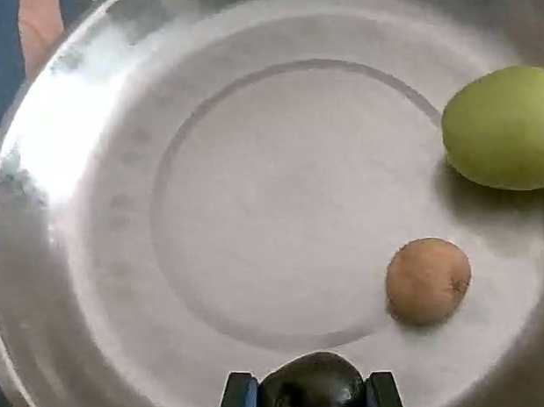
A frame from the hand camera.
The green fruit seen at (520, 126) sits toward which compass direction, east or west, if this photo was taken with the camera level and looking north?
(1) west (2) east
2
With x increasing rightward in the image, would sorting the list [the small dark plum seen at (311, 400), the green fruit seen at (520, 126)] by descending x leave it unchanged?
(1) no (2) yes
1
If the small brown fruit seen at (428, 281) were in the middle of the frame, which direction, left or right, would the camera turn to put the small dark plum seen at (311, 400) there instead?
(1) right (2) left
2
